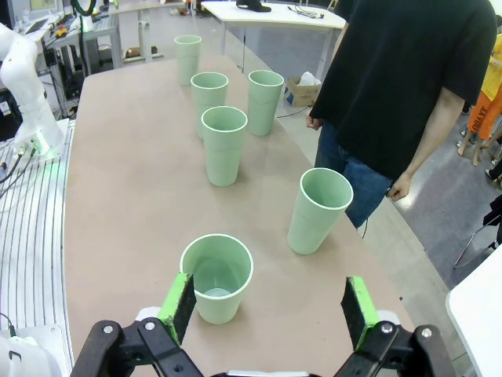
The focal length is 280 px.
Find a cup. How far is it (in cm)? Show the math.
Pixel: (325, 195)
Edge pixels: (294, 207), (340, 217)
Size in pixels = √((340 − 294)² + (217 − 207)²) = 47 px
Physical size ≈ 7.5 cm
Distance from the camera = focal length × physical size ÷ size in pixels = 280 × 7.5 ÷ 47 = 44.7 cm
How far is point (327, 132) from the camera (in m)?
0.94
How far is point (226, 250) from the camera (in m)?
0.37
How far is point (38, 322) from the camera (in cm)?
49.3
